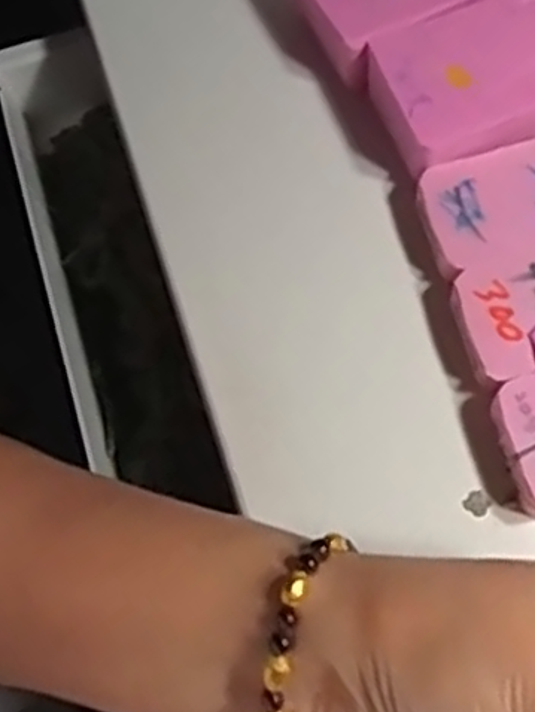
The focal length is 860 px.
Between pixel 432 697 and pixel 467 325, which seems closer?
pixel 432 697

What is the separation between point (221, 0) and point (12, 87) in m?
0.124

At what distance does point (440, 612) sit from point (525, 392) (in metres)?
0.110

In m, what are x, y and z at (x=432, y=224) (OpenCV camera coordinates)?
(0.064, -0.051, 0.325)

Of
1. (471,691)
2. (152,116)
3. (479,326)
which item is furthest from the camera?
(152,116)

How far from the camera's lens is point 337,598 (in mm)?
231

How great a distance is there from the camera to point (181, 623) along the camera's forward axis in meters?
0.247

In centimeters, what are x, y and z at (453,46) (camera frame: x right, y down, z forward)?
(7.5, -12.6, 33.0)

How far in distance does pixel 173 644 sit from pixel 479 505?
0.119 m

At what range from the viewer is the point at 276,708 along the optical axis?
0.767ft

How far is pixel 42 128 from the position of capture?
49.6cm

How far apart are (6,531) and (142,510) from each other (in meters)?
0.041

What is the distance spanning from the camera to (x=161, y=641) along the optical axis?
25.0 centimetres

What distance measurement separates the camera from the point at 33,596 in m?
0.267

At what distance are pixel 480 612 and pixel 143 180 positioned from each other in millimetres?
239

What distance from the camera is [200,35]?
401 mm

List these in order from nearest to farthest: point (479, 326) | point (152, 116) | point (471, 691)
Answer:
point (471, 691)
point (479, 326)
point (152, 116)

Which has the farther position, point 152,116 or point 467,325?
point 152,116

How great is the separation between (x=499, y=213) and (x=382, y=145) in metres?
0.064

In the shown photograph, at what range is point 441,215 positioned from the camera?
32.5 cm

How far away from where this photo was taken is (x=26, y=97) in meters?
0.466

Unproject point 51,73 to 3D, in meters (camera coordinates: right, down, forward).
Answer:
(-0.115, -0.153, 0.464)
